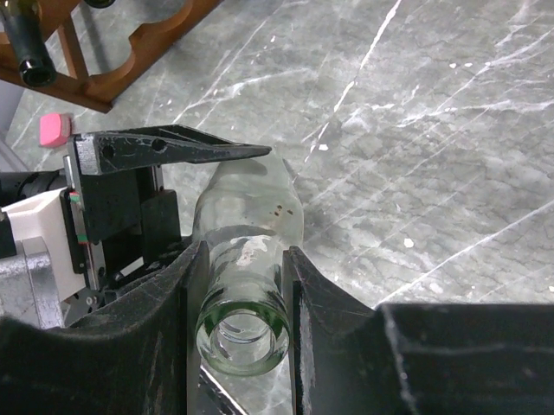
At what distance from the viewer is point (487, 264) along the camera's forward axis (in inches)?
11.03

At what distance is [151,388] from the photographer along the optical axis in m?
0.072

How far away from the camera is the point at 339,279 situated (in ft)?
1.085

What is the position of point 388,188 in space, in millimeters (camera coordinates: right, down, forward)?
(93, -16, 317)

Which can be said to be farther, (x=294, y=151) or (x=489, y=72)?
(x=294, y=151)

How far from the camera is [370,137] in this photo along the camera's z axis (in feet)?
1.073

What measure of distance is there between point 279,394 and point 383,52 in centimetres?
32.3

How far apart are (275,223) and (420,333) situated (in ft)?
0.465

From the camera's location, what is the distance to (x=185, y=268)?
0.111 metres

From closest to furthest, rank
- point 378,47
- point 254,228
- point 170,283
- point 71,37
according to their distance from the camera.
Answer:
1. point 170,283
2. point 254,228
3. point 378,47
4. point 71,37

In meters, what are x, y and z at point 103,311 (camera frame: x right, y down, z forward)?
(-0.038, 0.023, 0.080)

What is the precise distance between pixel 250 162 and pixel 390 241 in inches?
5.72

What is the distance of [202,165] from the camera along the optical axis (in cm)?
40.8

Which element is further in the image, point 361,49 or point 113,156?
point 361,49

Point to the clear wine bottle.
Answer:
(254,199)

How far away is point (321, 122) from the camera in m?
0.349

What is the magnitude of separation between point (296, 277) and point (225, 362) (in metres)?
0.039

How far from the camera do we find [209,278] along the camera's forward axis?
0.438 feet
